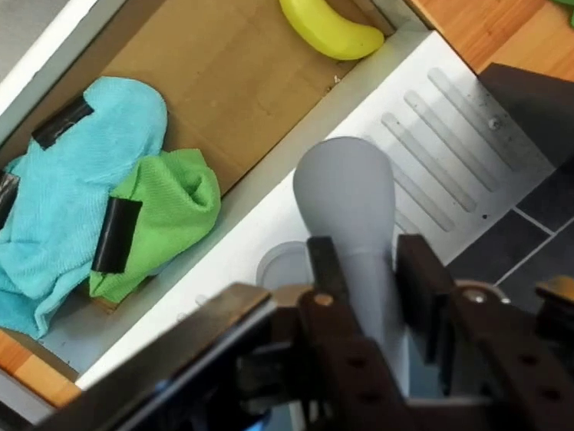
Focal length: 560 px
farther from camera: the spout located at (344, 181) or the spot at (529, 194)? The spot at (529, 194).
What is the depth value of the spot at (346, 127)? 33.5 centimetres.
Does the camera see the spot at (367, 115) from a shorter distance than the spot at (231, 2)? Yes or no? Yes.
What's the distance from my viewpoint to the spot at (78, 149)? 39.6 centimetres.
i need the depth for the spot at (197, 412) 10.1 centimetres.
